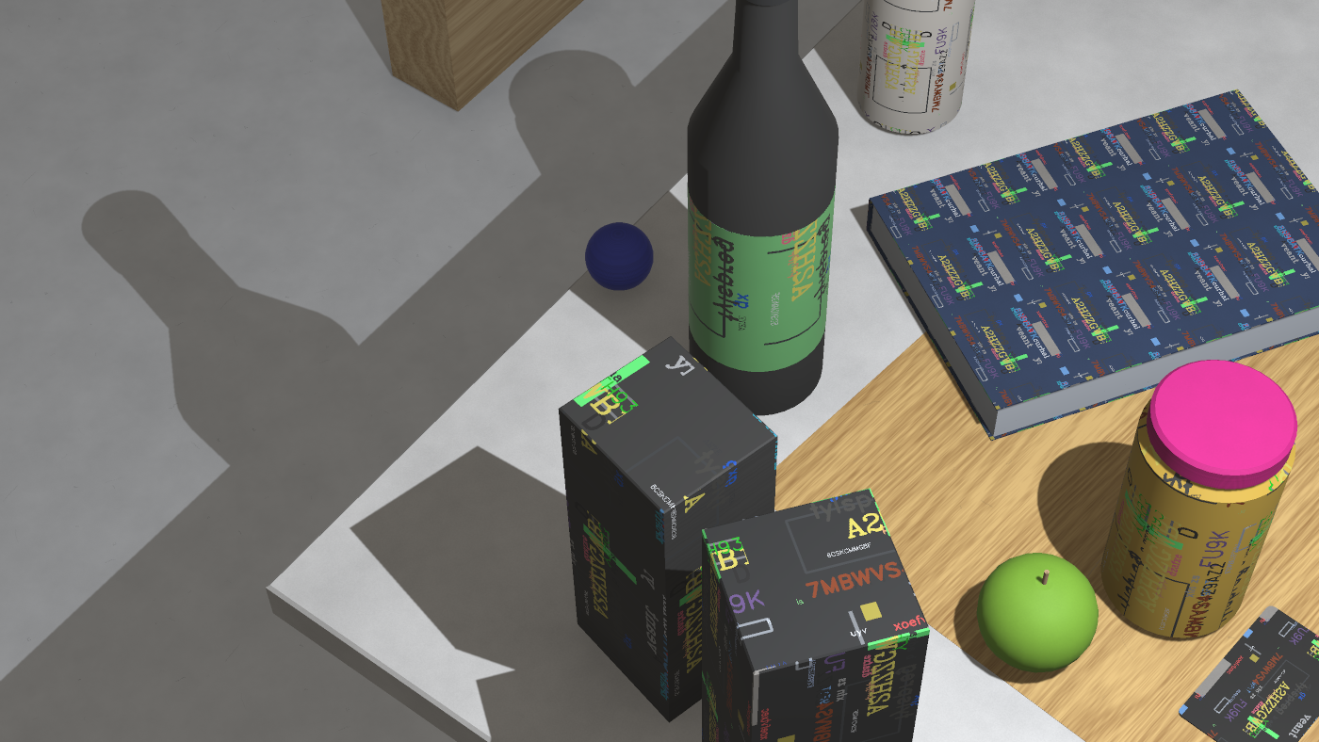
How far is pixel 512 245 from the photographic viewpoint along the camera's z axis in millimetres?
2209

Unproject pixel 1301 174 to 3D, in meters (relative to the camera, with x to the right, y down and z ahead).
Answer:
(0.378, -0.116, 1.262)

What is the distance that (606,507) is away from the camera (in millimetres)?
984

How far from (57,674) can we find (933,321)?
3.334 feet

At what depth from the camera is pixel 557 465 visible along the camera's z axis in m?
1.177

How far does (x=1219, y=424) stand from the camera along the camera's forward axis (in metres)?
1.004

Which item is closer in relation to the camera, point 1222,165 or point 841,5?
point 1222,165

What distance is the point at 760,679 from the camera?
2.852 feet

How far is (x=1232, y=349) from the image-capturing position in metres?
1.206

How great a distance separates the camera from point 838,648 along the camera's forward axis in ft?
2.859

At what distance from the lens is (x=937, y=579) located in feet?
3.697

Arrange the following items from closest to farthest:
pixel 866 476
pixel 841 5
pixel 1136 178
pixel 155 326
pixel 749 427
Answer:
pixel 749 427 < pixel 866 476 < pixel 1136 178 < pixel 155 326 < pixel 841 5

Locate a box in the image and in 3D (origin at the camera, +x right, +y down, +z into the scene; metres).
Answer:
(653, 508), at (-0.003, 0.060, 0.937)

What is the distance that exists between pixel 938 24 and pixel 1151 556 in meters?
0.362

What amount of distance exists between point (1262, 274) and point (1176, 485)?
25.6 cm

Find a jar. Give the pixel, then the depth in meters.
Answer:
[1198, 497], 1.002 meters

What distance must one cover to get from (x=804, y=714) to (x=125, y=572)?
3.942ft

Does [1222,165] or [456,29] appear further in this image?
[456,29]

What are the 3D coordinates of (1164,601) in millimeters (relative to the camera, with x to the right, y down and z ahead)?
(253, 115, 1074)
